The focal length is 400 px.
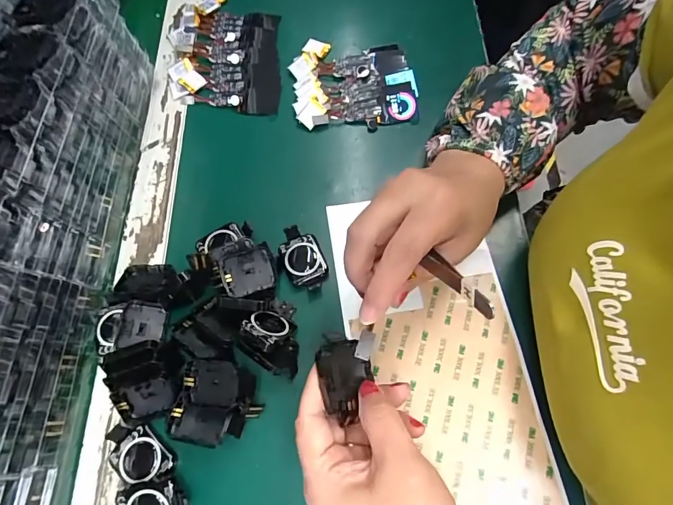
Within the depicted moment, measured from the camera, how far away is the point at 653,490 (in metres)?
0.187

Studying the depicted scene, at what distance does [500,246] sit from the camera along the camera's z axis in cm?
32.9

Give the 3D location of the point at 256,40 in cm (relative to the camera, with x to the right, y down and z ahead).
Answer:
(-8.3, -22.0, 41.1)

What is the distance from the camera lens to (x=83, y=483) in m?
0.277

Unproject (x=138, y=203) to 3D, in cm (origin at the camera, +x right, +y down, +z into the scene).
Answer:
(-17.8, -4.4, 35.8)

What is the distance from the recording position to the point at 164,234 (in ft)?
1.131

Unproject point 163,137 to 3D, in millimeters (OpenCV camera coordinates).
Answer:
(-166, -111, 382)

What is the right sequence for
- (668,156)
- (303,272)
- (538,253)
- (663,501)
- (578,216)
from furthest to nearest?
(303,272), (538,253), (578,216), (668,156), (663,501)

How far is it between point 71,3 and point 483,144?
32.4 cm

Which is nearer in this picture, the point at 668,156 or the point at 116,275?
the point at 668,156

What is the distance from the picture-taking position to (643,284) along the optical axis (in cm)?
20.7

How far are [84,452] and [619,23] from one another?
0.476 m

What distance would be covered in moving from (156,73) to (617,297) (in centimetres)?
44.9

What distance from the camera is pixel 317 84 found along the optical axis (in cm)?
38.1

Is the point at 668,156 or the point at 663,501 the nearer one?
the point at 663,501

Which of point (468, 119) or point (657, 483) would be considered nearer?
point (657, 483)

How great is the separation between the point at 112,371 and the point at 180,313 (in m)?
0.060

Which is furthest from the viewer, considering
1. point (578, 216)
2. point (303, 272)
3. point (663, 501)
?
point (303, 272)

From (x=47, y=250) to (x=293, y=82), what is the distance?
259 mm

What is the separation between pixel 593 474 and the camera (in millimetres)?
215

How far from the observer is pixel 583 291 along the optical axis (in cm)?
23.4

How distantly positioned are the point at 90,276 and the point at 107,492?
158 mm

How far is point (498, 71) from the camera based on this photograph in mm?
311
